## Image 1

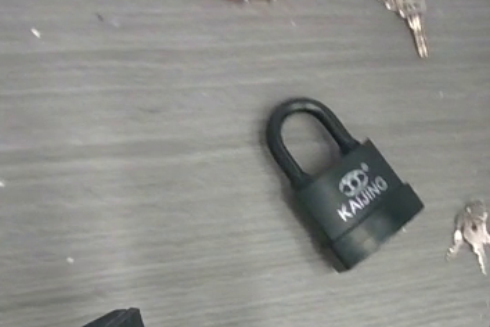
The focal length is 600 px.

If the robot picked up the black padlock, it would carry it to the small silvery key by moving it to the right in the frame.
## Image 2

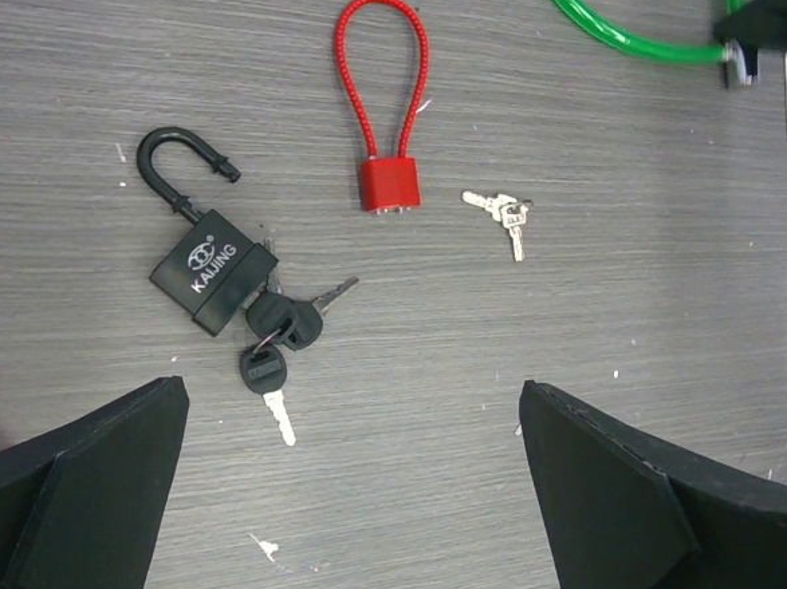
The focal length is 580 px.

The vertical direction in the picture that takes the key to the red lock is up.
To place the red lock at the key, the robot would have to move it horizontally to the left in the image.
